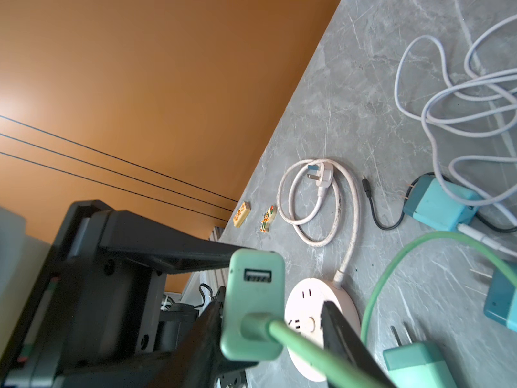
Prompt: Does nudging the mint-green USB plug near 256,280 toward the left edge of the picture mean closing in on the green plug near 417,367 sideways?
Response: No

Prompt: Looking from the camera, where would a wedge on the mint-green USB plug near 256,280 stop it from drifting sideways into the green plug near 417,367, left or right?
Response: Right

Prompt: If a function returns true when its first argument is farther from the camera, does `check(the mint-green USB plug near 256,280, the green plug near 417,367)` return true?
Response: No

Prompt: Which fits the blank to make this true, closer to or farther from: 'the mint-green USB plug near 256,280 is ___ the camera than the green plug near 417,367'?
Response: Closer to

